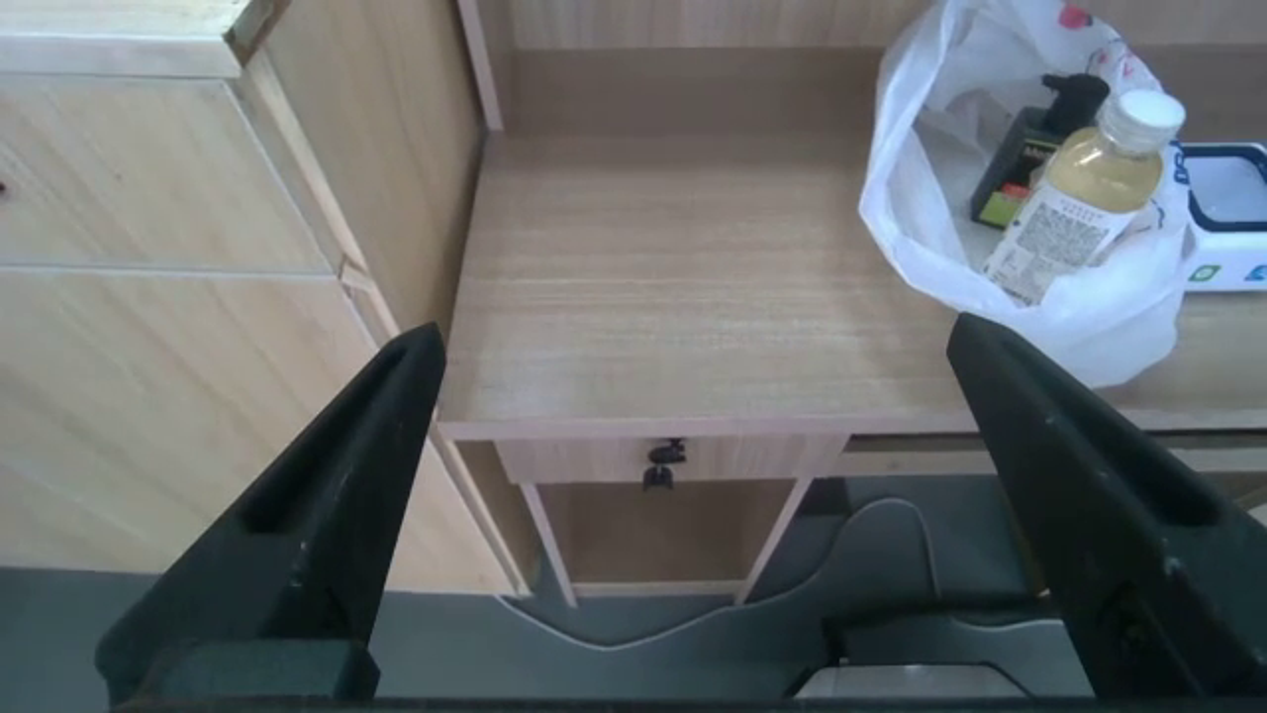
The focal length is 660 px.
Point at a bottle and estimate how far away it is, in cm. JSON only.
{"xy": [1101, 177], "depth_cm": 41.3}
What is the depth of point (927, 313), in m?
0.528
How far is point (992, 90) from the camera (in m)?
0.614
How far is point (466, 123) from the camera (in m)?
0.609
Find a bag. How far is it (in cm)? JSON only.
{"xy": [971, 58], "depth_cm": 58.9}
